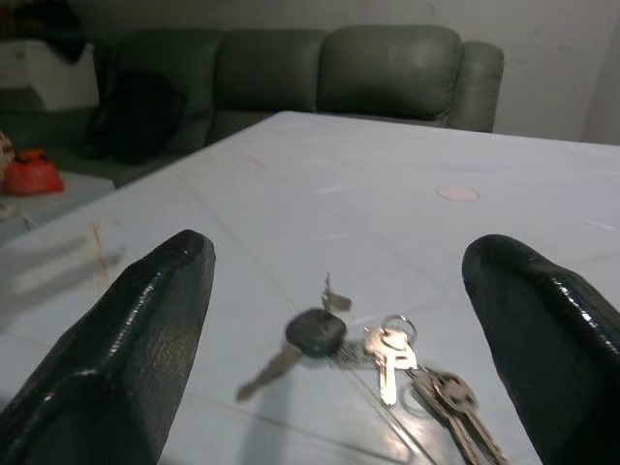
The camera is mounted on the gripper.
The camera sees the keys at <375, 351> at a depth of 0.23m.
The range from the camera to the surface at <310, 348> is 0.22m.
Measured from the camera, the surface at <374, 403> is 0.20m away.
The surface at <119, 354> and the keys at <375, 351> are 0.19m apart.
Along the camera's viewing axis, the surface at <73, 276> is 0.30m out.
